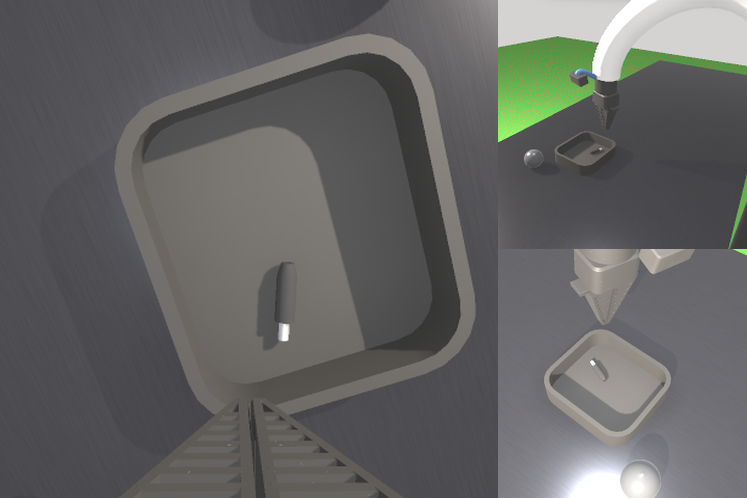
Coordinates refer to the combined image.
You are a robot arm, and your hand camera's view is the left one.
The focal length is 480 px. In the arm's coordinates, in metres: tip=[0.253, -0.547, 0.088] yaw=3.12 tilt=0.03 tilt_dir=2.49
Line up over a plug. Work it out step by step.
Plug: at (285, 298)
Spot straight below the gripper: (240, 340)
Gap right in the picture ≈ 0.022 m
Gap up in the picture ≈ 0.024 m
Picture right, in the arm's axes = (cos(yaw), sin(yaw)) = (cos(3.12), sin(3.12)) = (-1.000, 0.022)
Picture up, in the arm's axes = (-sin(yaw), cos(yaw)) = (-0.022, -1.000)
Move = gap right × picture right + gap up × picture up = 0.022 × (-1.000, 0.022) + 0.024 × (-0.022, -1.000) = (-0.023, -0.024) m
Goal = tip + move = (0.253, -0.547) + (-0.023, -0.024) = (0.230, -0.571) m
Distance to move = √((-0.023)² + (-0.024)²) = 0.033 m
Lined up to begin with (within 0.02 m)? 0.033 ≥ 0.02, so no
